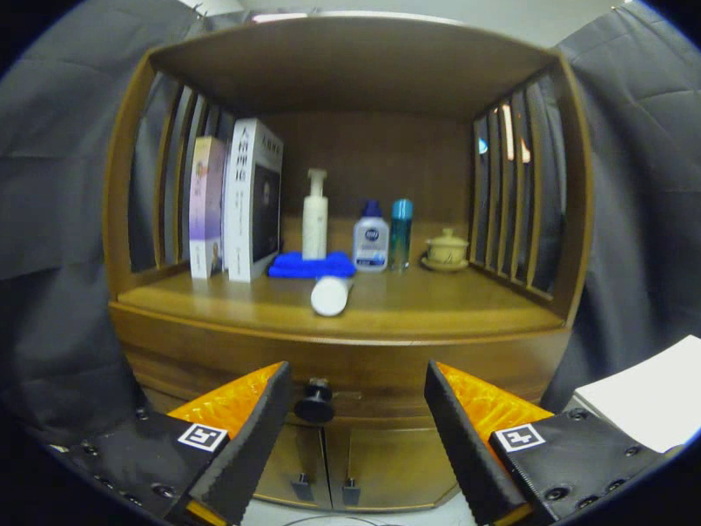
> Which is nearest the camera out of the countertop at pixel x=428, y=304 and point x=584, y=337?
The countertop at pixel x=428, y=304.
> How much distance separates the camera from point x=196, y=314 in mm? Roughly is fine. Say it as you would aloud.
Two hundred sixty-three millimetres.
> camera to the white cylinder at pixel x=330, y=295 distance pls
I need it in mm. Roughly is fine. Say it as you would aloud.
Two hundred eighty-one millimetres.
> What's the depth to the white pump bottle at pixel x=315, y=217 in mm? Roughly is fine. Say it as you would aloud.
Four hundred eighty-one millimetres.
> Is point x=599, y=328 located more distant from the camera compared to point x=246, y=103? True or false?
True.
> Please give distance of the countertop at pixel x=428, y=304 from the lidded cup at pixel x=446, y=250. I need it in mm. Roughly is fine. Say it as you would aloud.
One hundred ninety-five millimetres.
